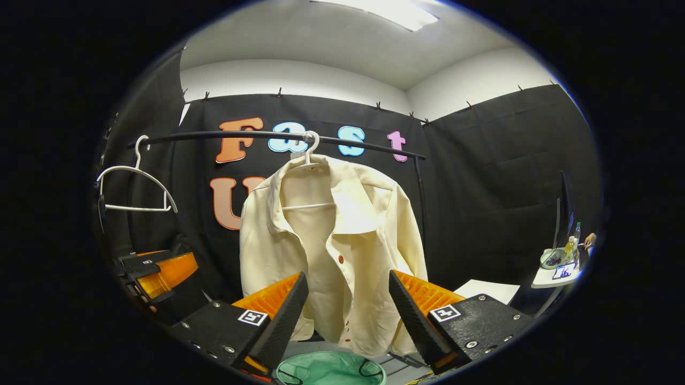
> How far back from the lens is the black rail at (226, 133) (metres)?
0.299 m
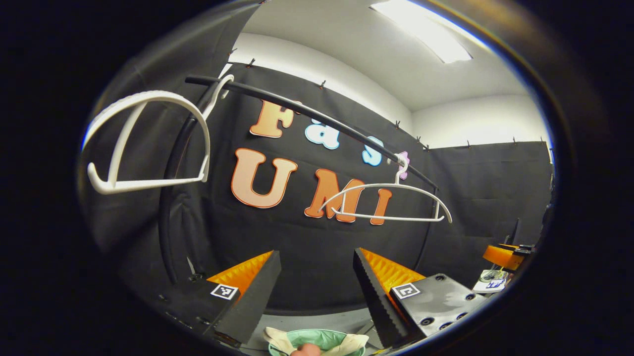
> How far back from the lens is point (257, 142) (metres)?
0.803 m
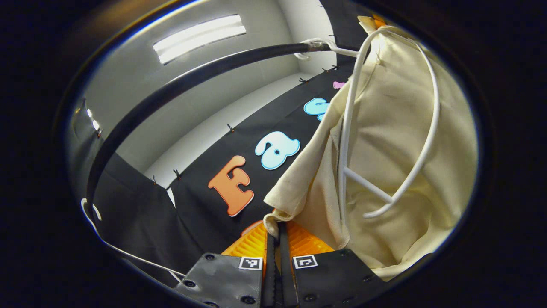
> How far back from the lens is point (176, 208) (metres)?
0.698 m
